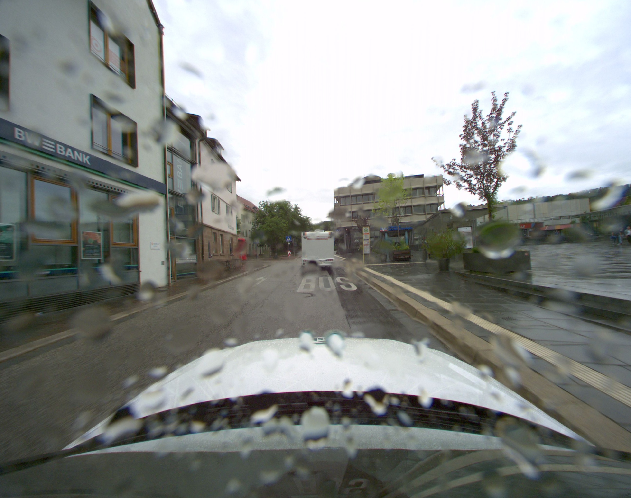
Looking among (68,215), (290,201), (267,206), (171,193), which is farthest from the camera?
(290,201)

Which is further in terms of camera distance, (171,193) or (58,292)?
(171,193)

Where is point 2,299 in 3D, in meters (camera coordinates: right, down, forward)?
(-7.25, 1.18, 5.40)

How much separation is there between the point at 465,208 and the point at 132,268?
15144 mm

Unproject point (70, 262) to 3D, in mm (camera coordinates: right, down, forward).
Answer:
(-7596, 449, 7204)

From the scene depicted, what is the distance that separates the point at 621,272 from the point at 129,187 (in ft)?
53.8

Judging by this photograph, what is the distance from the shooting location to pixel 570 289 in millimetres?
5089

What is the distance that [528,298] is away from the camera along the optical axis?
18.7 feet

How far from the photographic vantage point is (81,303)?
7.03 meters

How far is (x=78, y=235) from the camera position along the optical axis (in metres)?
7.09

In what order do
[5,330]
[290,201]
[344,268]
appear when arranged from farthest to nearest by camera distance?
[290,201], [344,268], [5,330]

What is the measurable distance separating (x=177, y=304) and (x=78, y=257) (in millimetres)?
3313

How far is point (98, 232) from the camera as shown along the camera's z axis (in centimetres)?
802

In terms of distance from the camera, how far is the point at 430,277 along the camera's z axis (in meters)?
9.29

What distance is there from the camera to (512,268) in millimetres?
8311

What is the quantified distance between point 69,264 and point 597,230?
60.5m

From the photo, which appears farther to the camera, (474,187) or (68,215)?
(474,187)

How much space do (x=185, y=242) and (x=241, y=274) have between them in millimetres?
3826

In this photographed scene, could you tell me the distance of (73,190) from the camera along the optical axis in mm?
7080

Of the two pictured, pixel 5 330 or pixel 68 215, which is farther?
pixel 68 215

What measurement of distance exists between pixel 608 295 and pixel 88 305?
12.4 metres

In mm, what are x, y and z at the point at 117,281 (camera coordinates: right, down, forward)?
(-7083, 1165, 8264)

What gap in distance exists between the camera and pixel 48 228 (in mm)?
6726
